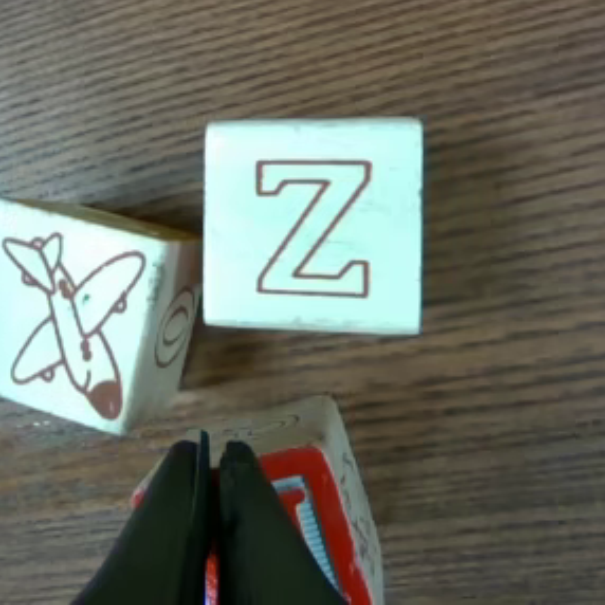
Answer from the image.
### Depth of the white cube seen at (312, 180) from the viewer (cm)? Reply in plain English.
Looking through the camera, the white cube seen at (312, 180) is about 9.5 cm away.

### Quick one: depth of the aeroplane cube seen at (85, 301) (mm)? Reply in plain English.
The distance between the lens and the aeroplane cube seen at (85, 301) is 102 mm.

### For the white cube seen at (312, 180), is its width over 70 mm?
No

